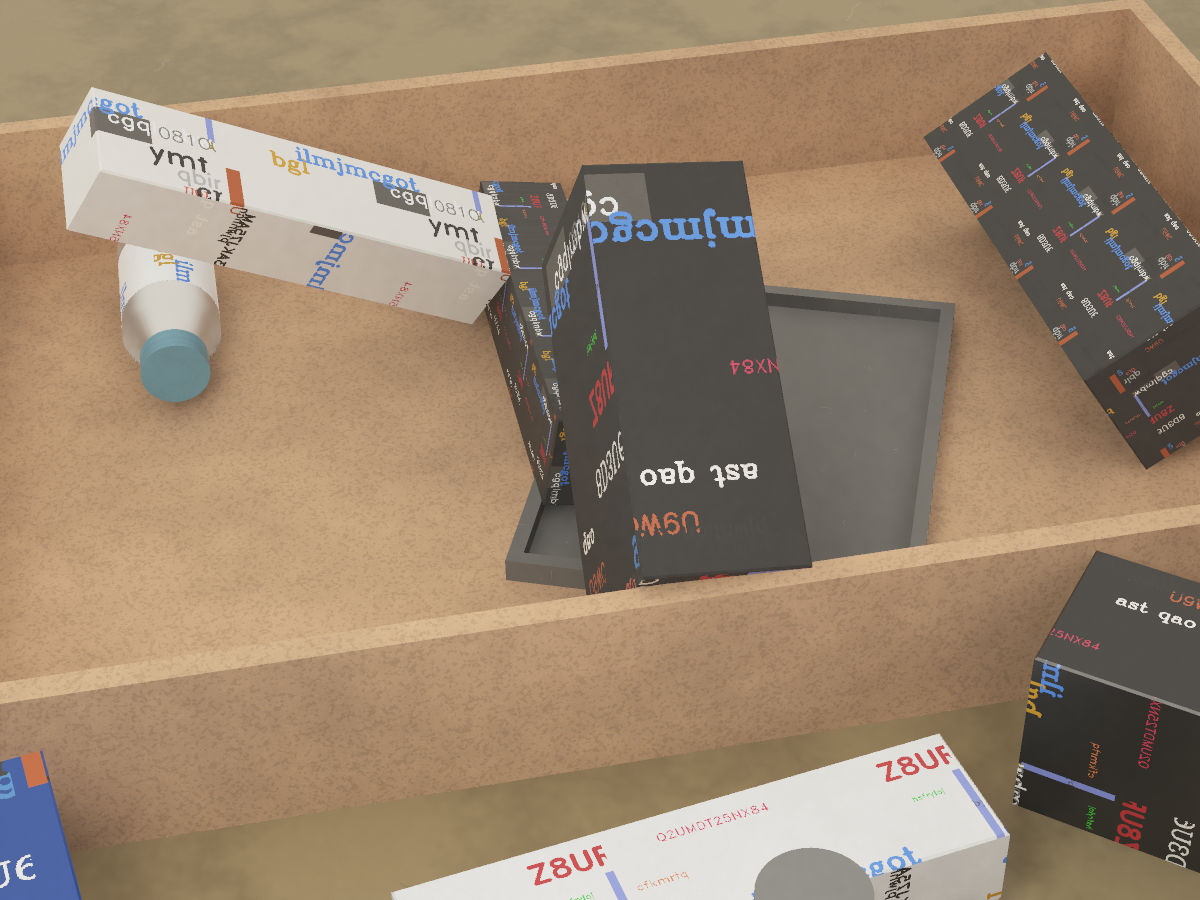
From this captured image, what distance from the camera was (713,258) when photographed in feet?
2.611

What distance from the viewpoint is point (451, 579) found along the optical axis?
2.853 feet

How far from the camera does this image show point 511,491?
91.4cm

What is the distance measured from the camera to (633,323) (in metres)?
0.780

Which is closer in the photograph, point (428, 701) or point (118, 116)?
point (428, 701)

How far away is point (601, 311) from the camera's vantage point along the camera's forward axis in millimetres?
783

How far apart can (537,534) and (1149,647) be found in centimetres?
26.4

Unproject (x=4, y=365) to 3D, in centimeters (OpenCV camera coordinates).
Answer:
(-27.3, -3.9, 99.2)

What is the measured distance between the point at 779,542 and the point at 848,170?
0.404 meters

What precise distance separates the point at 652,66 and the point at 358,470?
0.898 ft

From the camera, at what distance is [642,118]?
1082mm

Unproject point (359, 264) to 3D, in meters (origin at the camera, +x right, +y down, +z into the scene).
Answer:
(-0.103, -0.079, 0.924)

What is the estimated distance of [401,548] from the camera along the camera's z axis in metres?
0.885

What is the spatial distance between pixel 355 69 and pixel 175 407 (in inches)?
12.85

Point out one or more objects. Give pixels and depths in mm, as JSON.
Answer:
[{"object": "box", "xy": [278, 208], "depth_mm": 892}]

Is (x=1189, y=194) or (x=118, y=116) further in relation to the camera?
(x=1189, y=194)

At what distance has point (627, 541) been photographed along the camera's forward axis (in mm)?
765

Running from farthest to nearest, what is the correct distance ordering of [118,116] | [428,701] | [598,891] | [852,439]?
1. [852,439]
2. [118,116]
3. [428,701]
4. [598,891]
